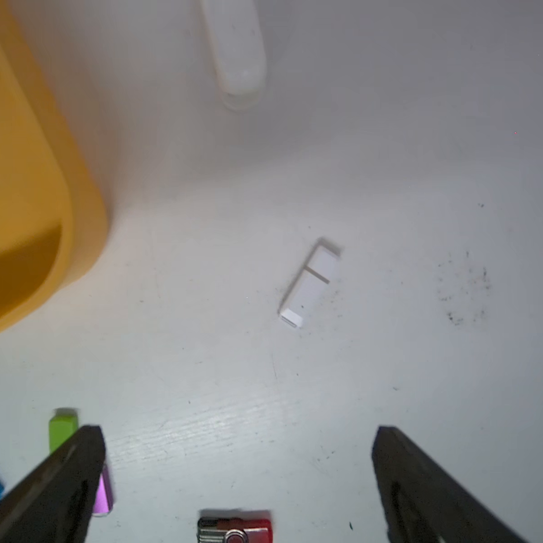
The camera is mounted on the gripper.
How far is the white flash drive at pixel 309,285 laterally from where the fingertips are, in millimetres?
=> 55 mm right
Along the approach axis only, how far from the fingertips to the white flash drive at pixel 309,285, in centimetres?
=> 12.3 cm
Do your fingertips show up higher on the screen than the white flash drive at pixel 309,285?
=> no
